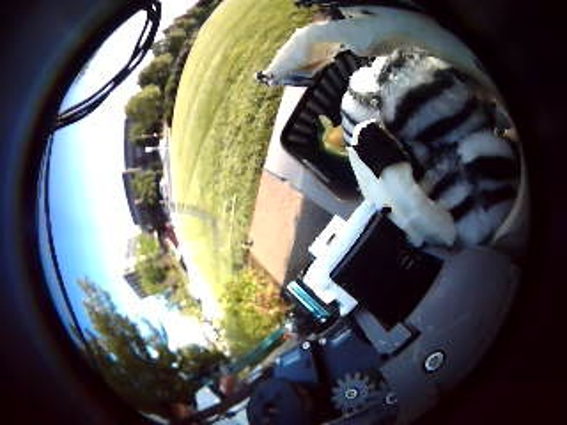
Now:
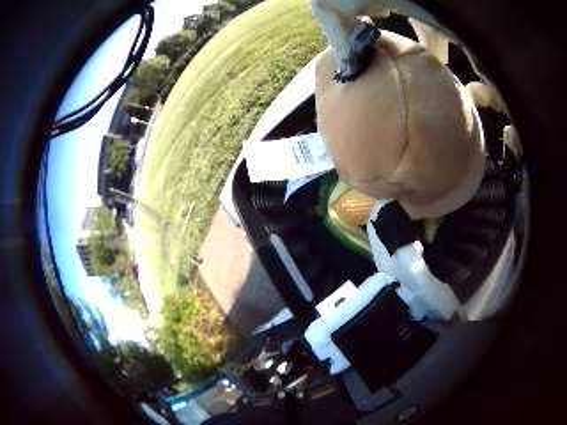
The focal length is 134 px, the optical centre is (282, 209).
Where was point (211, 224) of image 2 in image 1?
[255, 208]
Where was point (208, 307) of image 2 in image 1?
[264, 283]
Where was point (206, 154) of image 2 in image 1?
[234, 153]
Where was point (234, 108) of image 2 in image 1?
[247, 108]
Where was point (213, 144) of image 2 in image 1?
[238, 142]
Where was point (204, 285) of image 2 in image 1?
[258, 265]
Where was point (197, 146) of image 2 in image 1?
[223, 149]
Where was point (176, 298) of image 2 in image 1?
[235, 281]
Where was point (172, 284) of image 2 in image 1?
[227, 275]
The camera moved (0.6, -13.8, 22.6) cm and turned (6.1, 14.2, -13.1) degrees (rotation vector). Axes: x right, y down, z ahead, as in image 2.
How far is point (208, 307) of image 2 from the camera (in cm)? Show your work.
Same point in image 1: (264, 283)
Lens distortion: too large to triangulate
Depth by eye ≈ 143.9 cm
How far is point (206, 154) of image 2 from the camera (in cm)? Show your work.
Same point in image 1: (234, 153)
Lens distortion: too large to triangulate
Depth by eye ≈ 143.9 cm
